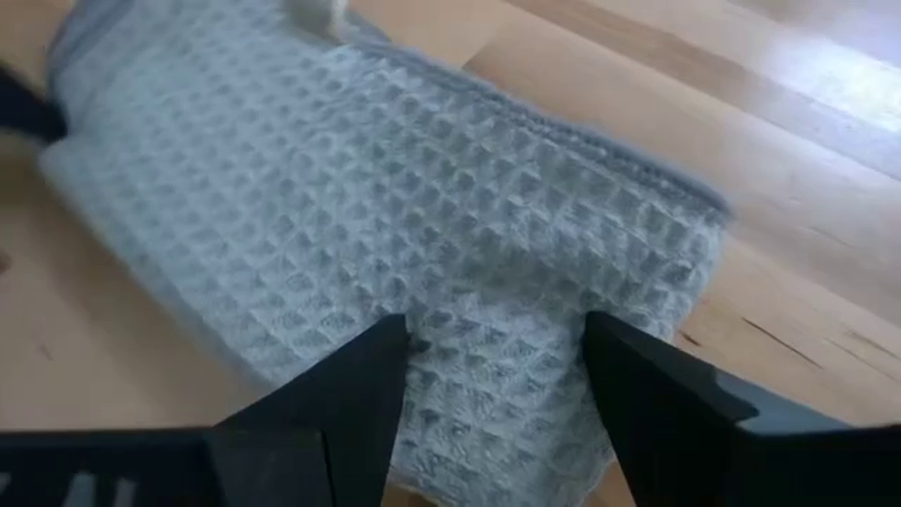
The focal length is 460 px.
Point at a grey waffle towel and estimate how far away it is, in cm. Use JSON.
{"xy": [320, 188], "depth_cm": 13.2}
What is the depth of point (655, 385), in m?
0.08
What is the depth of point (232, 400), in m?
0.11
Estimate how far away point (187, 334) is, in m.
0.12
